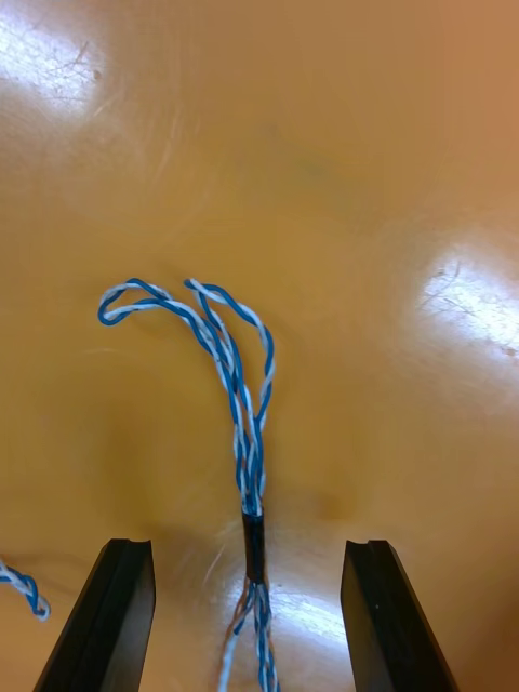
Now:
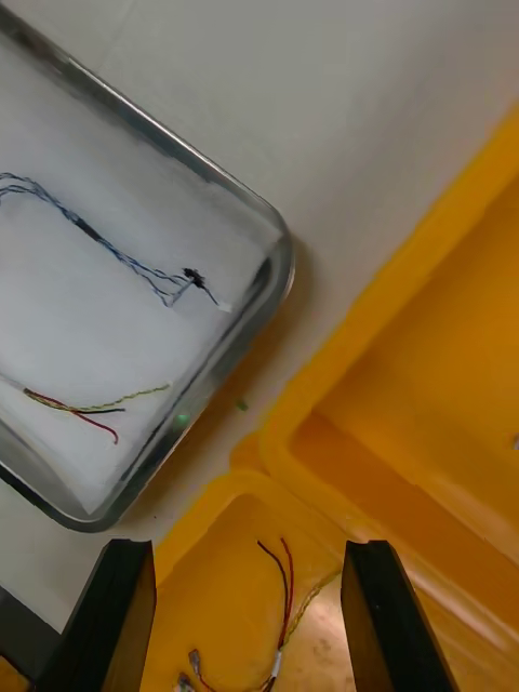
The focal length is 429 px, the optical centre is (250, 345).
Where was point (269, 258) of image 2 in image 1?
out of view
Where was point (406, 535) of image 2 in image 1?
out of view
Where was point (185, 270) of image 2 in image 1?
out of view
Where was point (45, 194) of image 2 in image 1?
out of view
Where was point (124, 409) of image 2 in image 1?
out of view
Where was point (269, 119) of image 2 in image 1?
out of view
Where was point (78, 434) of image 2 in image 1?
out of view
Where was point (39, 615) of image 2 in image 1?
out of view
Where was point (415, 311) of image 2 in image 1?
out of view
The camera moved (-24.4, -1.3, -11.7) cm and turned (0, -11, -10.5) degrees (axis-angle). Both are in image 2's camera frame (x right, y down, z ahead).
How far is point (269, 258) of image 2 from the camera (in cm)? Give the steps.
Match in image 1: out of view, so can't triangulate
Depth by eye ≈ 25.3 cm
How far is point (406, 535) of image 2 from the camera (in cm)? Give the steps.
Match in image 1: out of view, so can't triangulate
Depth by eye ≈ 21.8 cm
